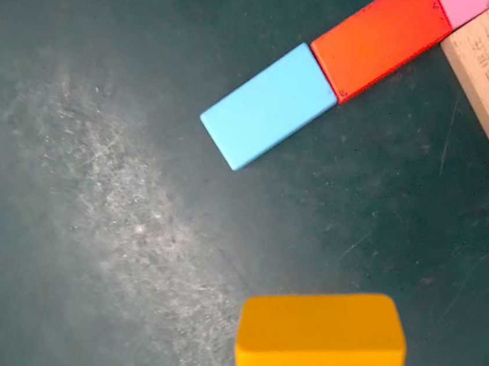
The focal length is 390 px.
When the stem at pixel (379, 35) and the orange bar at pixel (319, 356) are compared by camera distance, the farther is the stem.
